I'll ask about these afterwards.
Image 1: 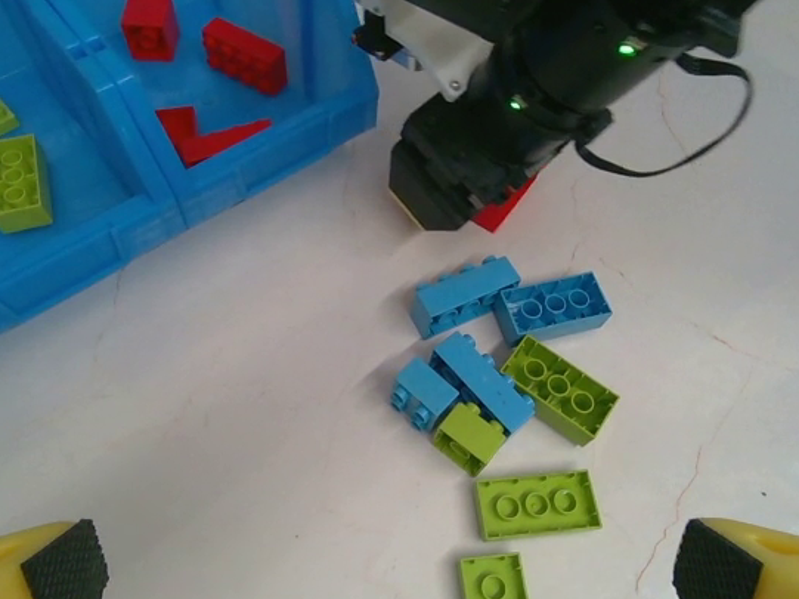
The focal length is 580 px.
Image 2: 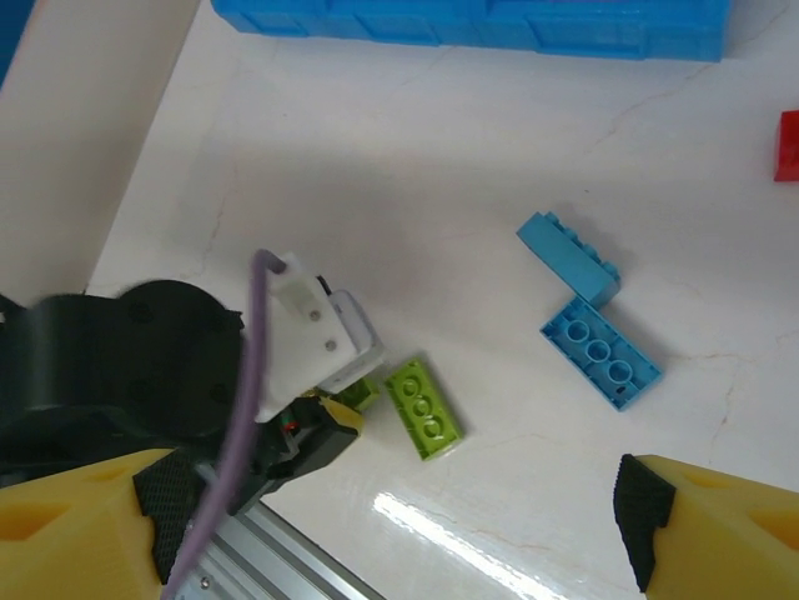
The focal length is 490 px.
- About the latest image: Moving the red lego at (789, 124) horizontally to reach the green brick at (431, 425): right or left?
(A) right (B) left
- (B) left
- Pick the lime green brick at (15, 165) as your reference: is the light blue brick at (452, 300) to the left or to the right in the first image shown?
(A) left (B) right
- (B) right
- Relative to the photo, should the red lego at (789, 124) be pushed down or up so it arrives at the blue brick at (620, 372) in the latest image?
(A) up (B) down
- (B) down
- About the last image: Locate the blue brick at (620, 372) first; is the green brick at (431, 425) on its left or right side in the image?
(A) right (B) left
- (B) left
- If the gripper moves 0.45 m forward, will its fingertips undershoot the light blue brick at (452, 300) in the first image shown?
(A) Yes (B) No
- (B) No
